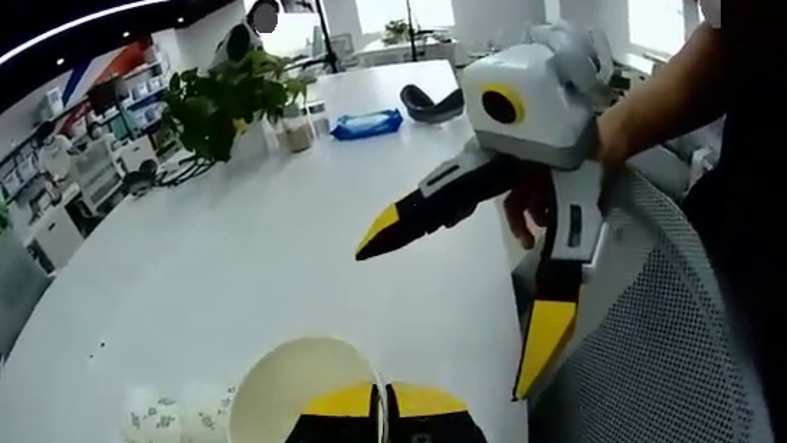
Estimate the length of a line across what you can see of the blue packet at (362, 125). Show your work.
True size: about 17.3 cm
Opposite edges: (332, 130), (402, 120)
Size in pixels = sqrt((402 - 332)^2 + (130 - 120)^2) = 71 px
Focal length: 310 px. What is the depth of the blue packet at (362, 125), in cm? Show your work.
Depth = focal length * true size / size in pixels = 310 * 17.3 / 71 = 75.5 cm
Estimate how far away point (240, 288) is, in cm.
38.4
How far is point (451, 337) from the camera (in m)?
0.28
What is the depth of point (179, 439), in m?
0.17
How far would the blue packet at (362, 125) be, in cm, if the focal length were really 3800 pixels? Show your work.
Depth = focal length * true size / size in pixels = 3800 * 17.3 / 71 = 925.9 cm
